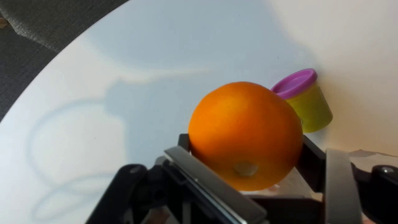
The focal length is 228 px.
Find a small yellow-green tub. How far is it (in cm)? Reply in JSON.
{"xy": [312, 108], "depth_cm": 23.3}
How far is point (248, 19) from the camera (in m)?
0.267
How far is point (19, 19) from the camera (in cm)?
115.6
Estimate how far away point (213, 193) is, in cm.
8.3
